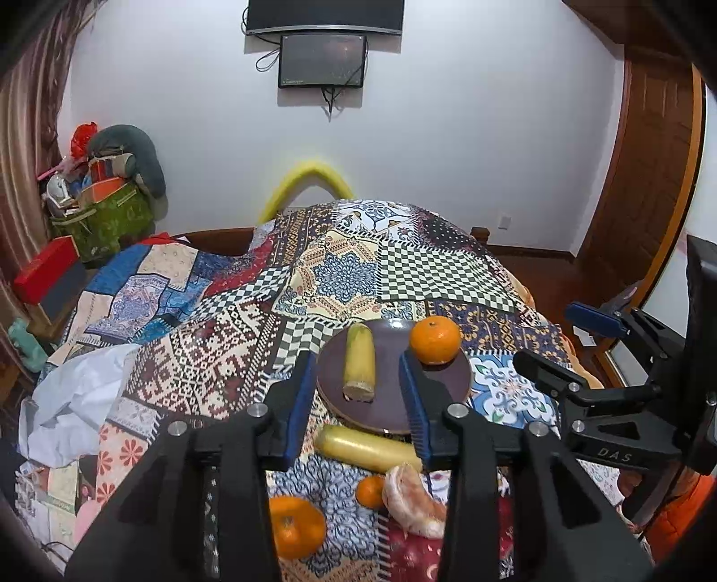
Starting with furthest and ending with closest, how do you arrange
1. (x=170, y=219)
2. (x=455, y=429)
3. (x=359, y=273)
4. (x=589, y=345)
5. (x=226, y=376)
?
(x=170, y=219), (x=589, y=345), (x=359, y=273), (x=226, y=376), (x=455, y=429)

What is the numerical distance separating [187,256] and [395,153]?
1115 mm

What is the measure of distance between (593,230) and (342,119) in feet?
6.594

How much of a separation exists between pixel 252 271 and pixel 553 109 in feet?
6.223

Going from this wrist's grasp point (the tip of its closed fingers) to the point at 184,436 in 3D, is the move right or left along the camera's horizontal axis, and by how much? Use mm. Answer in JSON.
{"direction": "left", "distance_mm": 52}

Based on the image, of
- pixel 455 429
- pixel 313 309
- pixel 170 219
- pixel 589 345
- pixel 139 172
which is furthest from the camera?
pixel 170 219

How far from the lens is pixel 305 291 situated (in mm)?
471

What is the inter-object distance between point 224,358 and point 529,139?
1.852 metres

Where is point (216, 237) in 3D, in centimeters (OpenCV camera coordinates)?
(-49.0, -17.5, 84.4)

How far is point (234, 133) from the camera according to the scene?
1.140 metres

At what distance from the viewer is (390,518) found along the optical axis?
0.626 ft

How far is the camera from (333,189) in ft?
4.606

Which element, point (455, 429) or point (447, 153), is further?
point (447, 153)

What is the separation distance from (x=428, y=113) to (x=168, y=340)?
1457 millimetres

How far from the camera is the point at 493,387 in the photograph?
1.019ft

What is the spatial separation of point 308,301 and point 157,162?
4.535 ft

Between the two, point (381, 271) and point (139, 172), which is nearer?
point (381, 271)

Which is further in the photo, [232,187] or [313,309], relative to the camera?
[232,187]

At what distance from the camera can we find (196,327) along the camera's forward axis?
340 millimetres

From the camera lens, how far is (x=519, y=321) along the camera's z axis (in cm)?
46.1

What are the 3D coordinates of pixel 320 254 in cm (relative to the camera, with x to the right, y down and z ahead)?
(-7.4, -6.5, 52.1)

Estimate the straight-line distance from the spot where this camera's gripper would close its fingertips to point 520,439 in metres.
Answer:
0.084

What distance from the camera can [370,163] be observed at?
1351mm

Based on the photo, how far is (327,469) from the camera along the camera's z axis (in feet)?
0.761

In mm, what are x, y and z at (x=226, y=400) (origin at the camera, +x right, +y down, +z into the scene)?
(-151, 128, 269)

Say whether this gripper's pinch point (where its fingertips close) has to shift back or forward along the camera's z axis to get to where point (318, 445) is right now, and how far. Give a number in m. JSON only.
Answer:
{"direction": "forward", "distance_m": 0.102}

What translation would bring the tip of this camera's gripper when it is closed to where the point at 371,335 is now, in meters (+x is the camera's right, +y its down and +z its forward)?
(0.017, 0.028, 0.233)
